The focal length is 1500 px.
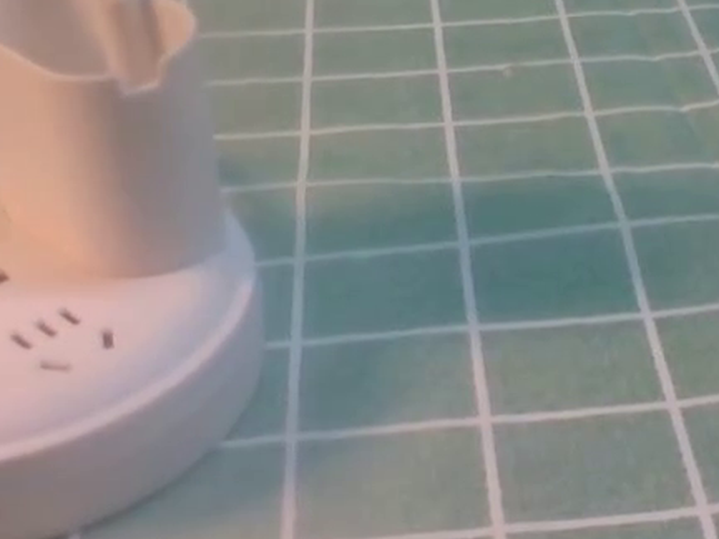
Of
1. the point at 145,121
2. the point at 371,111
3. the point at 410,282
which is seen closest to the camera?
the point at 145,121

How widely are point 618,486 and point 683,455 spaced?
0.019m

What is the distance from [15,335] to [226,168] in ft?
0.429

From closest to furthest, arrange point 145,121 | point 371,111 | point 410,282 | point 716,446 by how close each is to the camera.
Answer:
point 716,446 < point 145,121 < point 410,282 < point 371,111

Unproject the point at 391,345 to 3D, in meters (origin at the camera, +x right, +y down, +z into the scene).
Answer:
(0.008, 0.020, 0.401)

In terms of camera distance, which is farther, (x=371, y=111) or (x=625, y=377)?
(x=371, y=111)

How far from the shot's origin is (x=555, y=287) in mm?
415

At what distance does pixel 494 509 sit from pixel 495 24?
253mm

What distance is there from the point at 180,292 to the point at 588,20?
23.1 centimetres

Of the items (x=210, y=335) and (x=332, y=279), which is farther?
(x=332, y=279)

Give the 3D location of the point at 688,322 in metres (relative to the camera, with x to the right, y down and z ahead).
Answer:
(0.087, 0.014, 0.396)

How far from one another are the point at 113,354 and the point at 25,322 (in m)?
0.023

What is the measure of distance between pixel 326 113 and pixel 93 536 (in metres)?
0.196

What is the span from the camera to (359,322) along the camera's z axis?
0.410 m

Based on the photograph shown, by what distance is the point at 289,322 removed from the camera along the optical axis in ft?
1.357

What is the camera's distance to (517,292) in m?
0.415

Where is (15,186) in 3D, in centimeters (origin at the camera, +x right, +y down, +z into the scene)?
(-8.6, -2.1, 40.4)

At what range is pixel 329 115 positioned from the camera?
0.505 m

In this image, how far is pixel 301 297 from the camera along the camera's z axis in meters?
0.422

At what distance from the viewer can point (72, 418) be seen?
35.0cm

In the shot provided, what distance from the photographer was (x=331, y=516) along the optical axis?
1.150 feet

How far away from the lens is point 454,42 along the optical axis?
542 millimetres

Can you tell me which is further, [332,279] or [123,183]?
[332,279]
